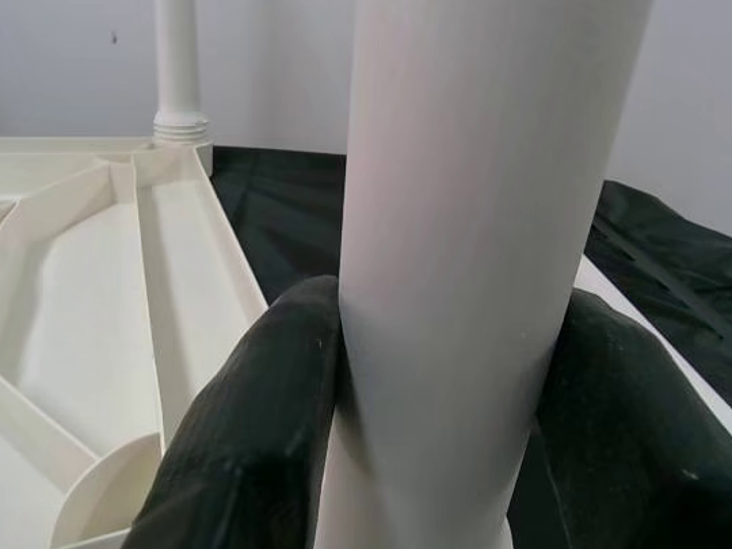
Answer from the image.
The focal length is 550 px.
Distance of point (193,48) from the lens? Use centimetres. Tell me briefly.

42.9cm or so.

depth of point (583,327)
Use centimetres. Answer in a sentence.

It's roughly 7.4cm from the lens.

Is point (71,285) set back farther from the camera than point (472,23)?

yes

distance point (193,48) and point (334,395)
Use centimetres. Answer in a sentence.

I'd say 42.2cm.

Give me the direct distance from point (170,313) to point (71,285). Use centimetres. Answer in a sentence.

It comes to 6.7cm.

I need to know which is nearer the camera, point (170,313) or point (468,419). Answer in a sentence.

That's point (468,419).

